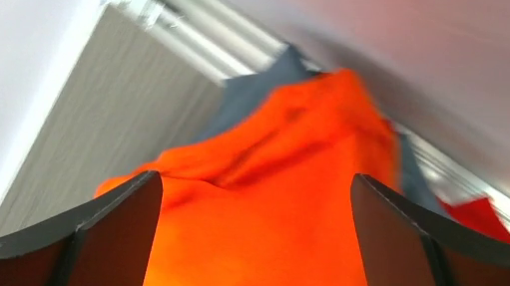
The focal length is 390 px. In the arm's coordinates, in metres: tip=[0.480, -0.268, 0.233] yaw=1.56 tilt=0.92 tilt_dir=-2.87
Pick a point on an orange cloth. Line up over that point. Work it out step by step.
Orange cloth: at (255, 280)
Going straight down, the gripper lands at: (293, 164)
Offset right in the picture ≈ -0.017 m
Offset up in the picture ≈ -0.062 m
Picture right, in the arm's axes = (cos(yaw), sin(yaw)) = (cos(1.56), sin(1.56)) = (0.011, 1.000)
Picture up, in the arm's axes = (-sin(yaw), cos(yaw)) = (-1.000, 0.011)
Move = offset right × picture right + offset up × picture up = -0.017 × (0.011, 1.000) + (-0.062) × (-1.000, 0.011) = (0.062, -0.018) m
Target = tip + move = (0.480, -0.268) + (0.062, -0.018) = (0.542, -0.286) m
Length of the move = √(0.062² + (-0.018)²) = 0.065 m
Already lined up (within 0.02 m)? 0.065 ≥ 0.02, so no
